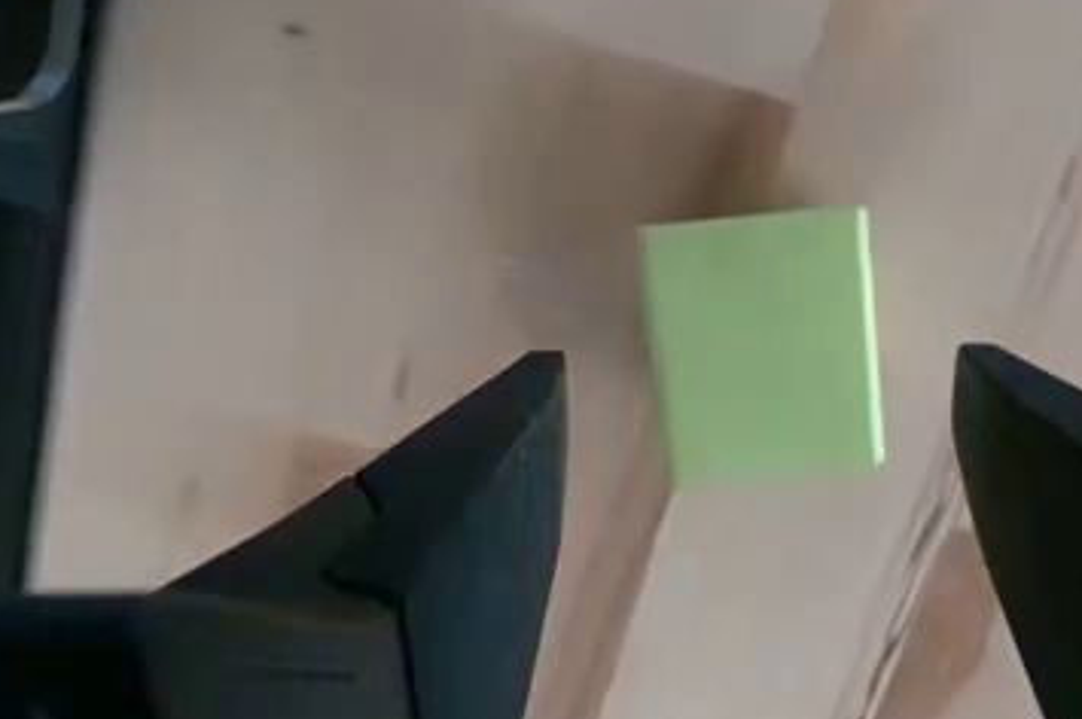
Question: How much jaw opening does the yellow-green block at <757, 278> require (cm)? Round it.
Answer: Close to 3 cm.

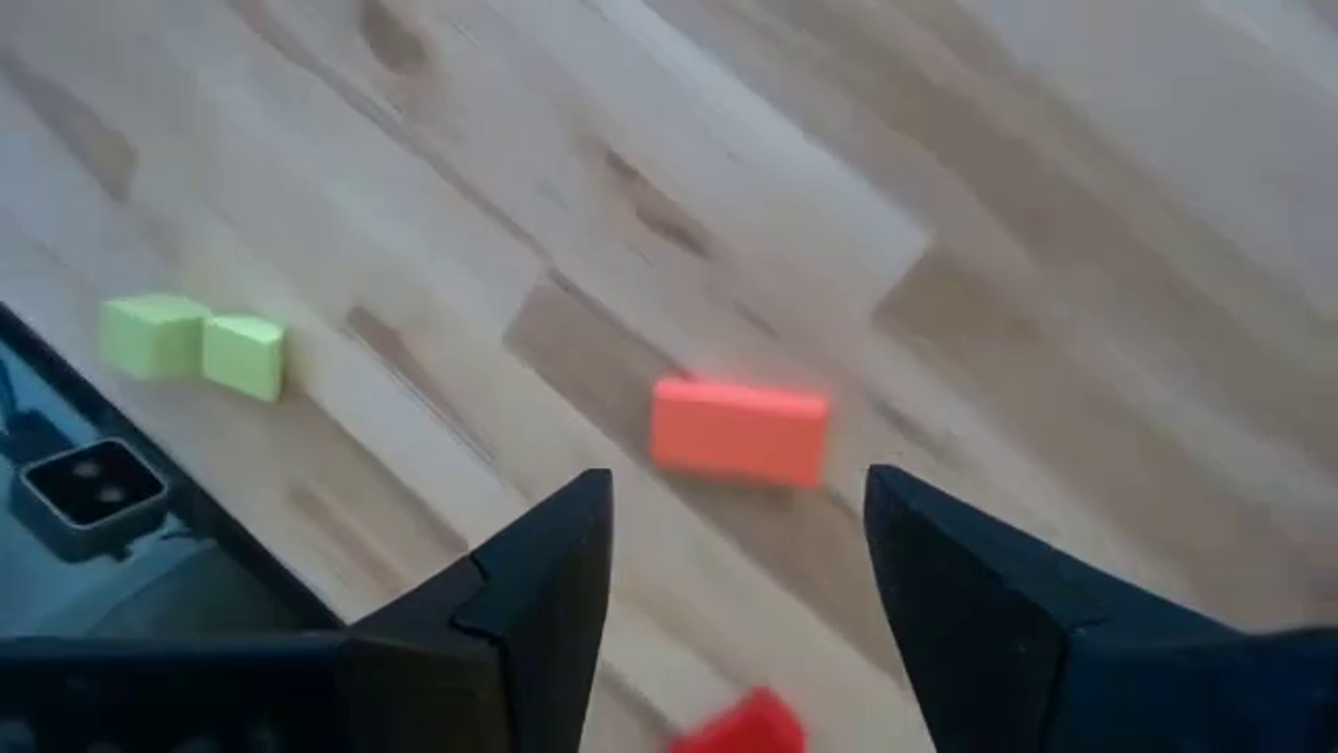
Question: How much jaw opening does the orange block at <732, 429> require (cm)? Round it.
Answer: Close to 3 cm.

